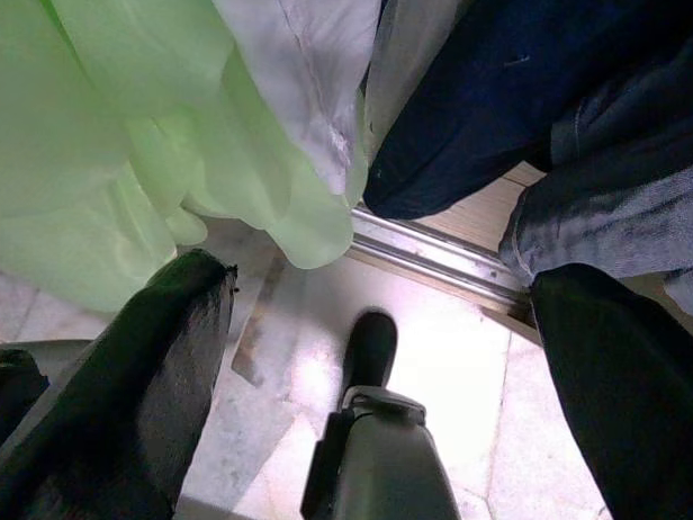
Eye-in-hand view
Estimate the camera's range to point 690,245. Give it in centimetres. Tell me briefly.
From the viewpoint of this photo, point 690,245 is 18.5 centimetres away.

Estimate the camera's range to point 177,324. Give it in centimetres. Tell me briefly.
From the viewpoint of this photo, point 177,324 is 7.0 centimetres away.

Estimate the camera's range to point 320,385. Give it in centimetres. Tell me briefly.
From the viewpoint of this photo, point 320,385 is 68.5 centimetres away.

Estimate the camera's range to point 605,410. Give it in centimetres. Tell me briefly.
From the viewpoint of this photo, point 605,410 is 7.7 centimetres away.

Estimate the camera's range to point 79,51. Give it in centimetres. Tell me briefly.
From the viewpoint of this photo, point 79,51 is 14.4 centimetres away.

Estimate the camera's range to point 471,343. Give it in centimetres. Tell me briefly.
From the viewpoint of this photo, point 471,343 is 69.6 centimetres away.

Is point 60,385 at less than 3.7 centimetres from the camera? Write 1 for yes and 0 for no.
0

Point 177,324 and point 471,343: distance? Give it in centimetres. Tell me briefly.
The real-world distance between point 177,324 and point 471,343 is approximately 67.3 centimetres.

